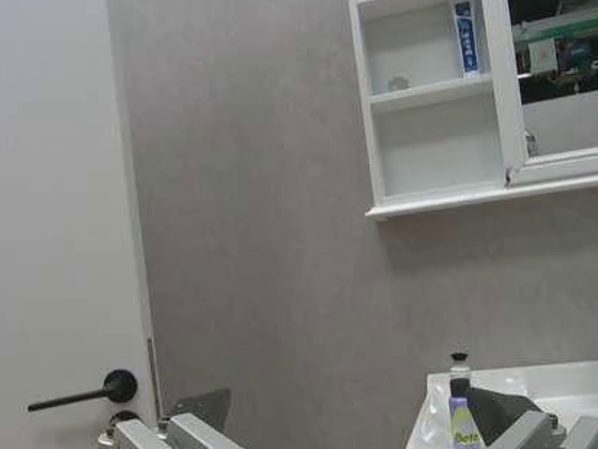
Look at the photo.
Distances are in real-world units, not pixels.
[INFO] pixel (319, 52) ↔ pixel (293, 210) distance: 0.38 metres
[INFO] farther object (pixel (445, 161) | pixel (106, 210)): pixel (445, 161)
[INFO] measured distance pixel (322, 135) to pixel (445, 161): 0.30 metres
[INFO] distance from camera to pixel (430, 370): 1.28 metres
